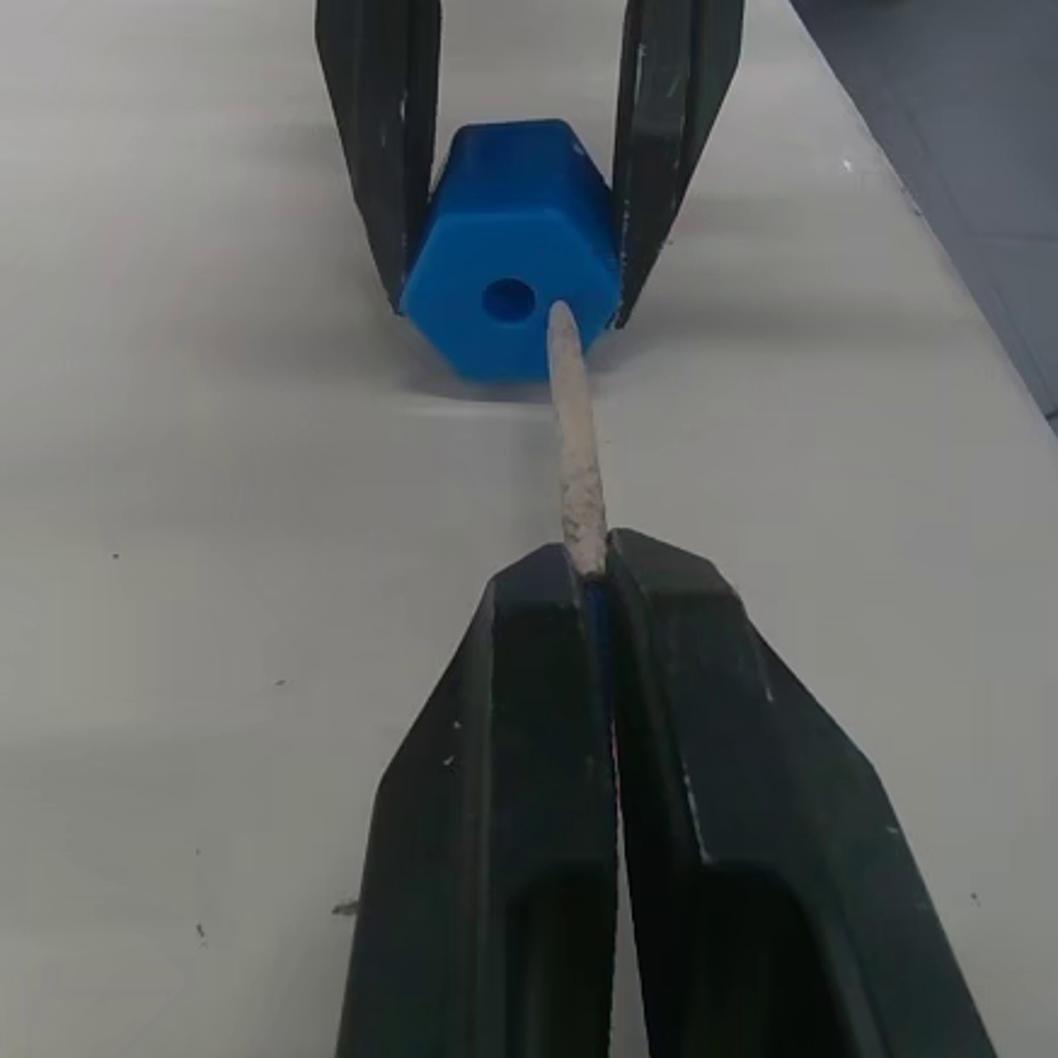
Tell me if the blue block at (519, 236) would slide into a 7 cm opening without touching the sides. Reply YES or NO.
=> YES
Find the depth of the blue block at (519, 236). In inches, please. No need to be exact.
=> It's about 5 in away.
